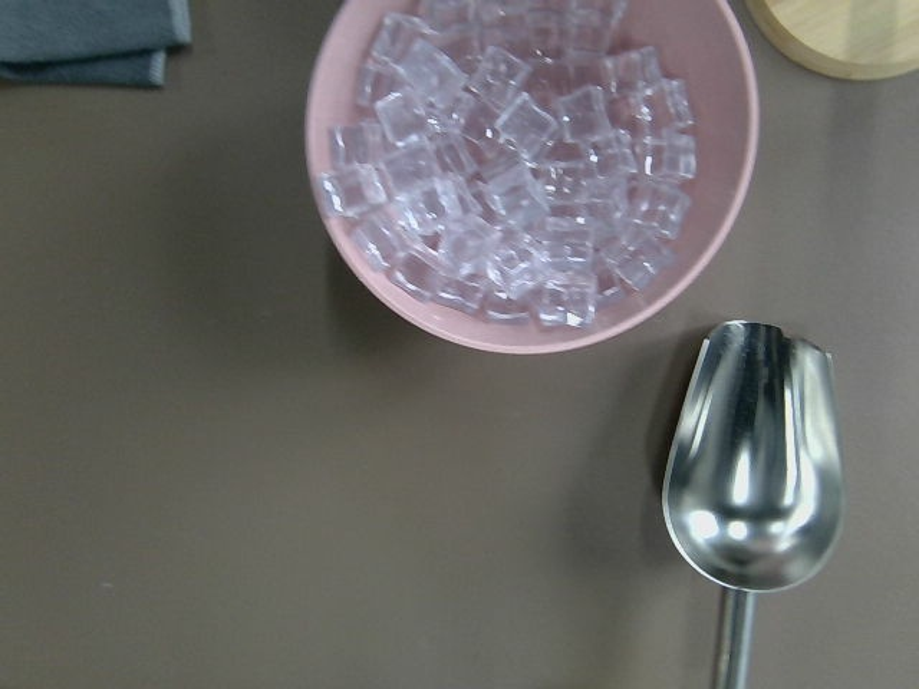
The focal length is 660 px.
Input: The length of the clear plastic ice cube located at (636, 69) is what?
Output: 1 inch.
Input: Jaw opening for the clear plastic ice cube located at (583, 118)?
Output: 1 inch.
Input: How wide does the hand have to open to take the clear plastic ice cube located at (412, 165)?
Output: 1 inch.
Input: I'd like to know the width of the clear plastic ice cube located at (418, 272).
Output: 1 inch.
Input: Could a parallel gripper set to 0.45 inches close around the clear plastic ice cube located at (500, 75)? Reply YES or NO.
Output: NO.
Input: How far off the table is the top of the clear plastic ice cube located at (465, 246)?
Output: 2 inches.
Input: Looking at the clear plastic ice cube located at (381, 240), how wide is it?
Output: 1 inch.
